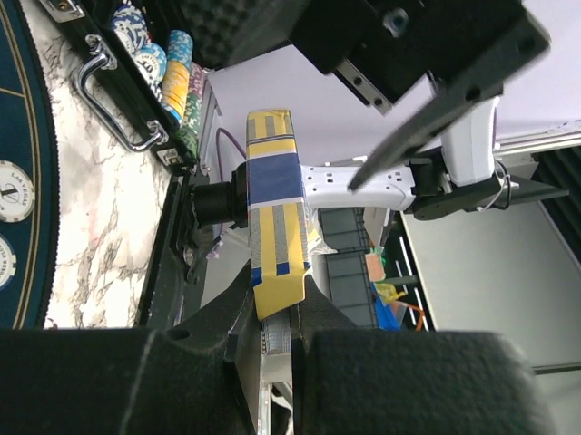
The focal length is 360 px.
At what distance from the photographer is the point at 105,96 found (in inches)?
14.31

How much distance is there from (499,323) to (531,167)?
4.908 feet

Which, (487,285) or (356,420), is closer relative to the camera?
(356,420)

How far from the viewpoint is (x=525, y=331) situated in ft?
8.402

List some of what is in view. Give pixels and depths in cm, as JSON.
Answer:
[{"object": "card box", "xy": [275, 208], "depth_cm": 12.5}]

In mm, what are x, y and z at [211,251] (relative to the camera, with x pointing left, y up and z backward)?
(138, -49, -596)

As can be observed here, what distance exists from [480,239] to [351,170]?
9.606 ft

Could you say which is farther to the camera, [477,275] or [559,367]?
[477,275]

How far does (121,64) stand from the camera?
0.334m

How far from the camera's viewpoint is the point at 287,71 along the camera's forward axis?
2.298 feet

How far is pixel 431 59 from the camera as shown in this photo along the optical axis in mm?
214

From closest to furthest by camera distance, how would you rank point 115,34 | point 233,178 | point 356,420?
point 356,420
point 115,34
point 233,178

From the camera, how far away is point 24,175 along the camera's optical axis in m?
0.240

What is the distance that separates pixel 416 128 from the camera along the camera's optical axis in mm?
189

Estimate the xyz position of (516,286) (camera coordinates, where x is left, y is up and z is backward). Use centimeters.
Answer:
(-174.9, -50.8, -275.9)

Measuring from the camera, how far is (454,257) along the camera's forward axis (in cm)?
293.3

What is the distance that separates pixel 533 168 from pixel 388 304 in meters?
1.924

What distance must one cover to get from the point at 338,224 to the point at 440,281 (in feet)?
3.056
